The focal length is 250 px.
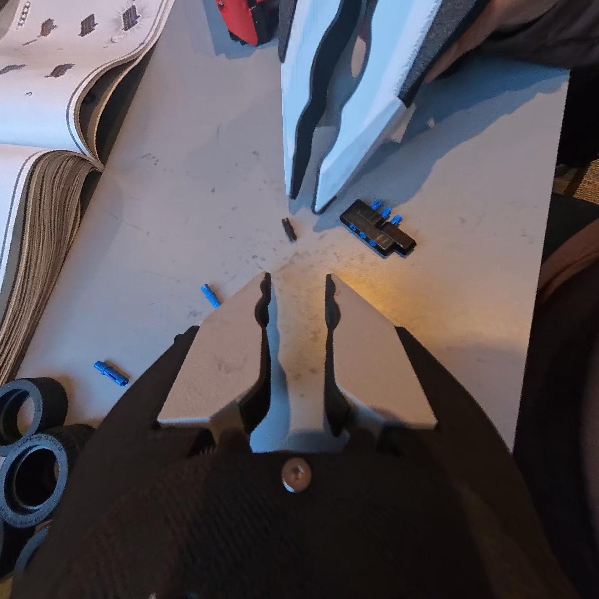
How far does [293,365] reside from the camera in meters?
0.146

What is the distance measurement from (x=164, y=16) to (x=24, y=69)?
0.136 m

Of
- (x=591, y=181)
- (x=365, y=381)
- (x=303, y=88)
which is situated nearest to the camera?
(x=365, y=381)

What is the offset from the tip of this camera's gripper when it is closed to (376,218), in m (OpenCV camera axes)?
(0.047, -0.034, 0.002)

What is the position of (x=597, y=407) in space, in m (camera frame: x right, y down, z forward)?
(0.158, 0.057, 0.133)

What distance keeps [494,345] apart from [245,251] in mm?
155

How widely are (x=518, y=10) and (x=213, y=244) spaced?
0.658 ft

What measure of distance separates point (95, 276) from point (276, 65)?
0.221 metres

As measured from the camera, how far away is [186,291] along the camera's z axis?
16.8cm

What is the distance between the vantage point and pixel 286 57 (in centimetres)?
12.8

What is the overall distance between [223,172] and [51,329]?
165mm

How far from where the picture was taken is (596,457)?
128mm

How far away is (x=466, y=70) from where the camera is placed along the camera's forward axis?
0.590ft

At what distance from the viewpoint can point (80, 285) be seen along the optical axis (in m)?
0.181

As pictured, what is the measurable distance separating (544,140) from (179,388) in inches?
9.52

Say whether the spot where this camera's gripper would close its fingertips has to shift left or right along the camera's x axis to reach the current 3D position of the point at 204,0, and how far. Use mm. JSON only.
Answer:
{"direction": "left", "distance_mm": 92}

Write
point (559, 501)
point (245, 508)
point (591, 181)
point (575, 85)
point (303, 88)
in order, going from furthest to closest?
1. point (591, 181)
2. point (575, 85)
3. point (559, 501)
4. point (303, 88)
5. point (245, 508)

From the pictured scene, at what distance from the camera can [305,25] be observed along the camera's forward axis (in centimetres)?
11.9

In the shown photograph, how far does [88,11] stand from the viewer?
0.882ft

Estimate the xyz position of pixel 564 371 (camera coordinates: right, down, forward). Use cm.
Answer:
(16.9, 4.5, 16.0)

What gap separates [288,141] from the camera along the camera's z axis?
141 millimetres

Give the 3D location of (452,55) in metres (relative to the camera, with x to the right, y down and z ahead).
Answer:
(0.072, -0.115, 0.119)

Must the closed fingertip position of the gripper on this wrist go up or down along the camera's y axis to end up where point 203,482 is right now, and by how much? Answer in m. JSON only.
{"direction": "down", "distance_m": 0.050}

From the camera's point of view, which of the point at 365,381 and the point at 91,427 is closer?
the point at 365,381

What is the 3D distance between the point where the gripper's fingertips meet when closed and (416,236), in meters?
0.077

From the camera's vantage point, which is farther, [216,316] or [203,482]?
[216,316]
